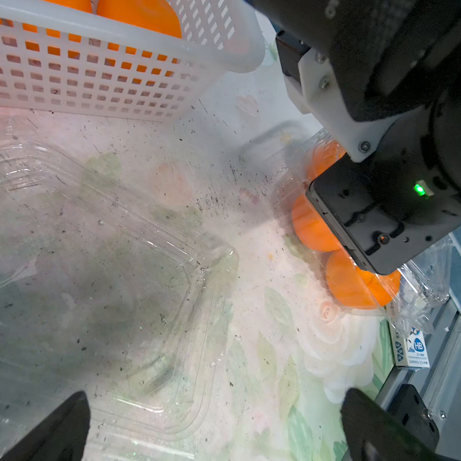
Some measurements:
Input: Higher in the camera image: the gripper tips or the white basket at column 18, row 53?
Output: The white basket at column 18, row 53.
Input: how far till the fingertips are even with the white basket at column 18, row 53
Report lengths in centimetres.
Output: 12.6
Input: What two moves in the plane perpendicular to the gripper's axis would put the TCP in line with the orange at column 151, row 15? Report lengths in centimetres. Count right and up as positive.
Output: [-5.2, 14.9]
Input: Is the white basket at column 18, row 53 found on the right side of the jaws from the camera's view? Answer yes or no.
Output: No.
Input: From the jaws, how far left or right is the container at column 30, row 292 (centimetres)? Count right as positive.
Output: -12.5
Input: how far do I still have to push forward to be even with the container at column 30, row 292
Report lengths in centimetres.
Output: 8.1
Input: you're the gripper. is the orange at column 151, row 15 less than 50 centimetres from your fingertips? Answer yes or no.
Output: Yes.
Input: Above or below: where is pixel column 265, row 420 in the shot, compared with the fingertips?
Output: Below.
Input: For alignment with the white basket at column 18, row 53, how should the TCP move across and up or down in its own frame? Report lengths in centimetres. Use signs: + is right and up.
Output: [-11.9, 11.5]
